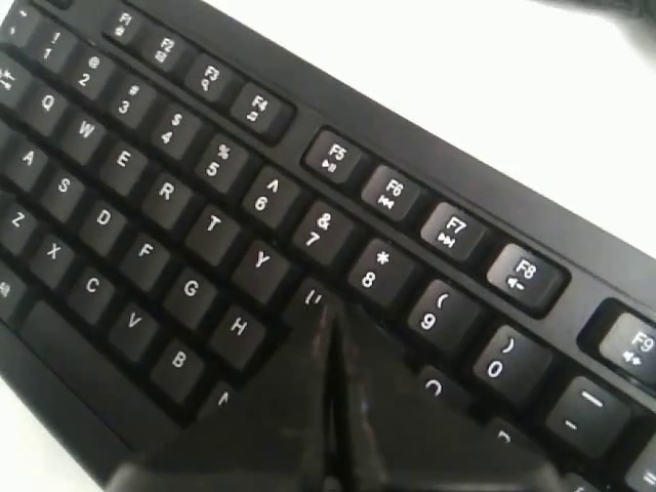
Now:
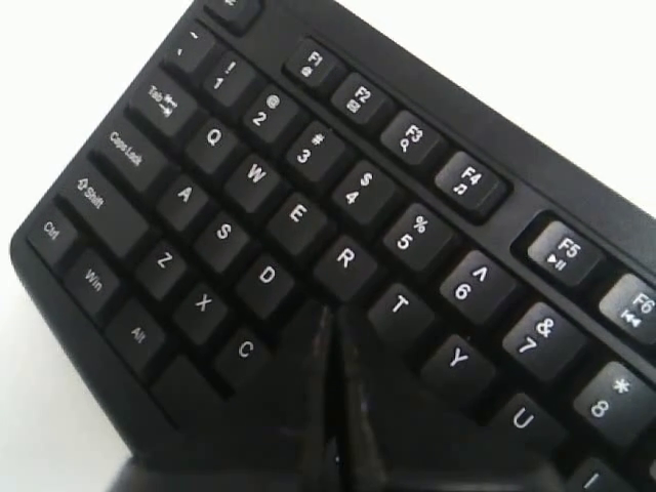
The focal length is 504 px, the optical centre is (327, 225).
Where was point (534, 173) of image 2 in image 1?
[310, 94]
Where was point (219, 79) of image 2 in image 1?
[48, 49]
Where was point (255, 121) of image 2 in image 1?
[81, 82]
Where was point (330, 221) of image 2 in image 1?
[151, 161]
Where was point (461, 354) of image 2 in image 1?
[263, 254]
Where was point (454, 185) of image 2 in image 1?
[245, 112]
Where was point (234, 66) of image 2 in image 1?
[59, 36]
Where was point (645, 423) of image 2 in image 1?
[400, 283]
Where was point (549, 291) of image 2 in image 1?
[326, 190]
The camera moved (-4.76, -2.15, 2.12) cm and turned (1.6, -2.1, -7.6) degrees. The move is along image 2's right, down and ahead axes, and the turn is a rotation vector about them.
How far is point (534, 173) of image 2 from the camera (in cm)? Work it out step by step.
Same point in image 1: (310, 94)
Lens distortion: small
Corrected for the turn = (310, 94) rotated by (-1.6, 2.1, 7.6) degrees = (345, 109)
Disparity in x = 345 − 534 = -189 px
Pixels from centre = 345 − 327 = 18 px
Depth = (focal length × move right − pixels from centre × move ahead) / disparity = (504 × (-4.76) − 18 × 2.12) / (-189) = (-2399.04 − 38.16) / (-189) = -2437.2 / (-189) = 12.9 cm
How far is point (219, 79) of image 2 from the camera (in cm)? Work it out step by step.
Same point in image 1: (48, 49)
Lens distortion: small
Corrected for the turn = (48, 49) rotated by (-1.6, 2.1, 7.6) degrees = (98, 35)
Disparity in x = 98 − 219 = -121 px
Pixels from centre = 98 − 327 = -229 px
Depth = (focal length × move right − pixels from centre × move ahead) / disparity = (504 × (-4.76) − (-229) × 2.12) / (-121) = (-2399.04 − (-485.48)) / (-121) = -1913.56 / (-121) = 15.8 cm
